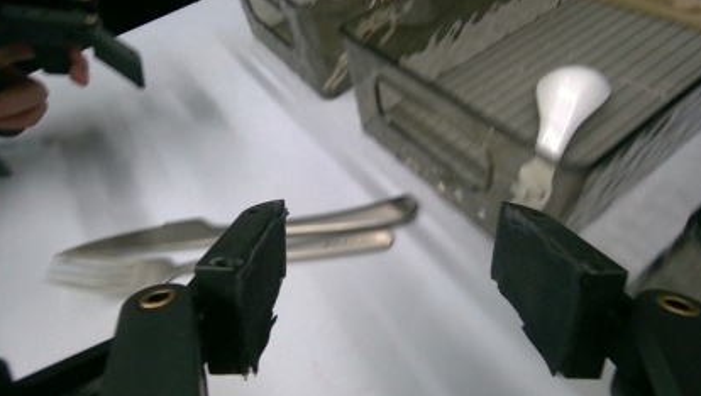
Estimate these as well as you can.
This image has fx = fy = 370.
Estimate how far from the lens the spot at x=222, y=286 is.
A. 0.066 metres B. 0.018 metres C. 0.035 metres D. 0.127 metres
A
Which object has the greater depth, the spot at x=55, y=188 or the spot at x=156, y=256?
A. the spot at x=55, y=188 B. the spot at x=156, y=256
A
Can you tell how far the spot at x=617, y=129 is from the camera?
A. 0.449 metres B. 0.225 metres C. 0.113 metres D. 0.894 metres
B
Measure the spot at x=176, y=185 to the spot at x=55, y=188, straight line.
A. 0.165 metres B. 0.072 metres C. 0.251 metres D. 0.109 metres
D
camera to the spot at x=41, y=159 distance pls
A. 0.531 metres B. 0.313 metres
B
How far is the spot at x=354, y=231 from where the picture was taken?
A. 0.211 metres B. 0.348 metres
A
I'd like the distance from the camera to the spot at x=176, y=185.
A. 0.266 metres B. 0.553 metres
A
